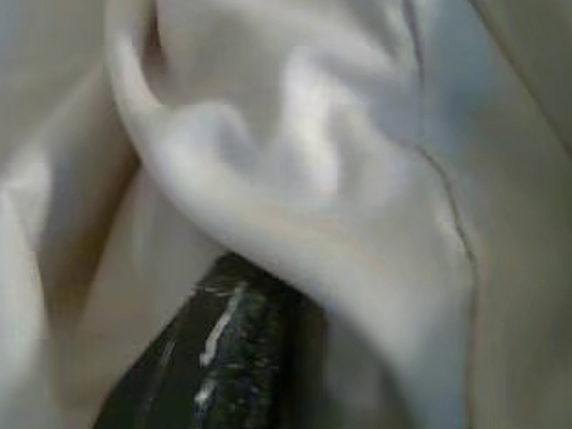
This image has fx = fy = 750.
From this vantage point, how far off is the spot at (198, 52)? No need to be exact. -> 11 centimeters
What's the as-the-crow-flies distance from the spot at (198, 52) to the spot at (453, 253)? No need to be exact. -> 5 centimeters
Find the distance between the spot at (110, 305) and the camera. No need to be exact. -> 12 centimeters
From where the camera is, is the spot at (43, 208) the more distant one compared to the spot at (453, 253)? Yes or no? -> yes
So how far away from us is the spot at (283, 22) in this picture? No need to be exact. -> 10 centimeters
If I'm looking through this camera, how far away is the spot at (464, 19)? No need to be exact. -> 9 centimeters
distance camera the spot at (319, 22)
No need to be exact. -> 10 centimeters
Roughly how far is the spot at (43, 208) from the spot at (283, 22) in the actual scene? No need to be exact. -> 5 centimeters
